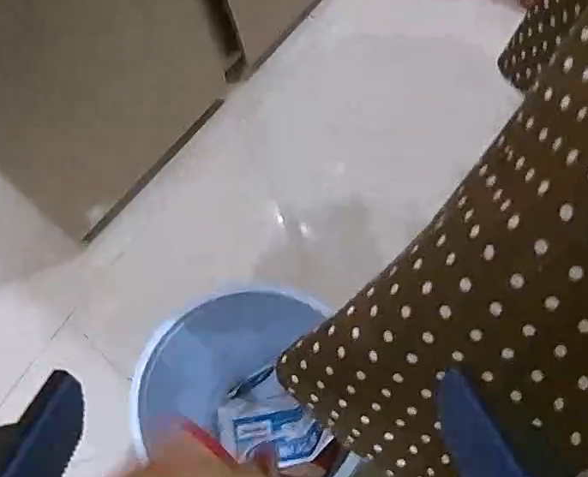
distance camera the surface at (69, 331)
The surface at (69, 331) sits about 84.3 centimeters away.
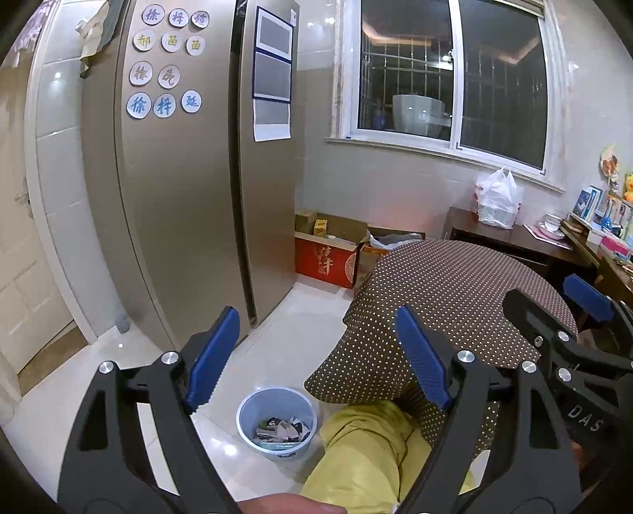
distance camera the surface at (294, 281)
The surface at (294, 281) sits about 159.8 centimeters away.
